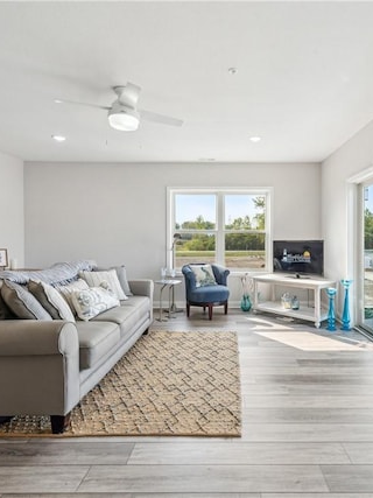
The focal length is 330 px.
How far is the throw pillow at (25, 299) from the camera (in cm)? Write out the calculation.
Edges: (4, 279), (41, 320)
Physical size ≈ 37.5 cm
Apparent size = √((41 - 4)² + (320 - 279)²) = 55 px
Distance = focal length · physical size / apparent size = 330 · 37.5 / 55 = 225.0 cm
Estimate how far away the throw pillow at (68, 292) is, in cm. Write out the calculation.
Edges: (63, 298), (85, 281)
Physical size ≈ 26.4 cm
Apparent size = √((85 - 63)² + (298 - 281)²) = 28 px
Distance = focal length · physical size / apparent size = 330 · 26.4 / 28 = 311.1 cm
